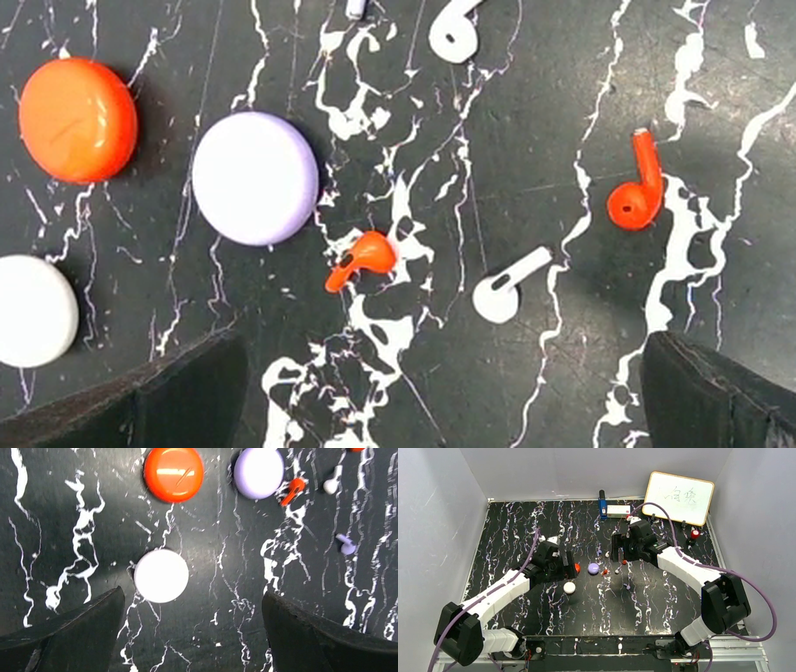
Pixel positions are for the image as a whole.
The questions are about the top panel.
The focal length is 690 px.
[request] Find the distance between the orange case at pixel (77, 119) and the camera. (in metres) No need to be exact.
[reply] 0.26 metres
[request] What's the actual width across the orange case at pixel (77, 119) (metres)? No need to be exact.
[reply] 0.05 metres
